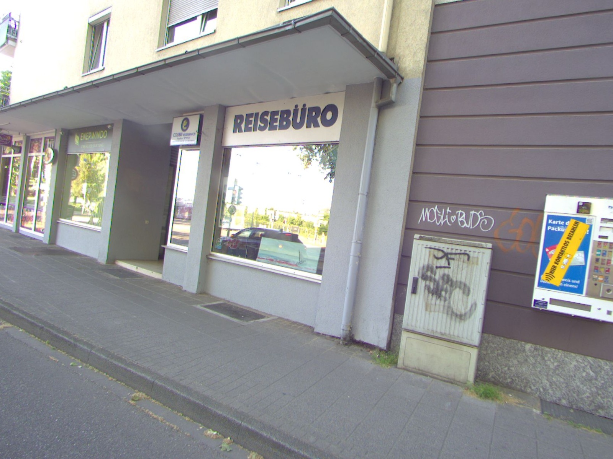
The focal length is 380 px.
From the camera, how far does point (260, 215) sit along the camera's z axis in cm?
1010

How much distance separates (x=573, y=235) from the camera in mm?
3285

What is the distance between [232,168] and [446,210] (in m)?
3.81

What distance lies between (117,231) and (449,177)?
7.49 m

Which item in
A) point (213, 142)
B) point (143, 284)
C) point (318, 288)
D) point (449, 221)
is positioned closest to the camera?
point (449, 221)

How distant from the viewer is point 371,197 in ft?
14.9

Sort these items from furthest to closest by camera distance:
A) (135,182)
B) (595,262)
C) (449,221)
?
1. (135,182)
2. (449,221)
3. (595,262)

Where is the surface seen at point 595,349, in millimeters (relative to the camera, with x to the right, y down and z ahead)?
(2652, 1063, 3348)

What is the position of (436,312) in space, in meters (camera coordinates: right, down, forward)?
(1.31, 0.81, 3.76)

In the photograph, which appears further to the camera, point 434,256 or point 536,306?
point 434,256

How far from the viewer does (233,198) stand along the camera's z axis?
6425 mm

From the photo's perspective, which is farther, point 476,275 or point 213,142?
point 213,142

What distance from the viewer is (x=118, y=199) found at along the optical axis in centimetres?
871

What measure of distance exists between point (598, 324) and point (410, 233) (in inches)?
76.0

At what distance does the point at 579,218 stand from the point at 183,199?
625cm

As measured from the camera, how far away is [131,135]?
28.9ft

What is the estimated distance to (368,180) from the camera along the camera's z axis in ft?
14.8

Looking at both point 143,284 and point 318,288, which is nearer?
point 318,288

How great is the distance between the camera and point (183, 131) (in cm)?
713

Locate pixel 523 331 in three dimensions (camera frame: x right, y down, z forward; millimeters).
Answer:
(2156, 973, 3656)

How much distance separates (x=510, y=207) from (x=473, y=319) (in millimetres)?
1169

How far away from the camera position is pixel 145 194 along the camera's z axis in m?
9.18

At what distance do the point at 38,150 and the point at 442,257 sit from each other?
13206 millimetres
